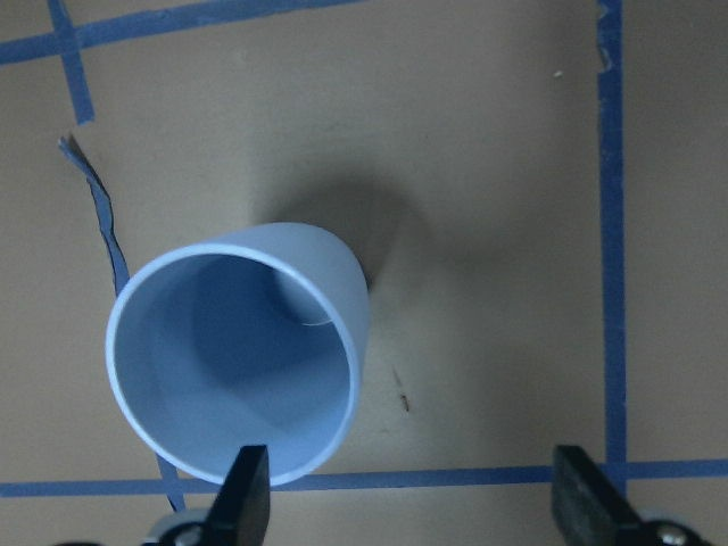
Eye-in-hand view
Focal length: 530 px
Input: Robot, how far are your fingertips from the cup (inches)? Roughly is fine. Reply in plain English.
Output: The straight-line distance between the gripper tips and the cup is 4 inches.
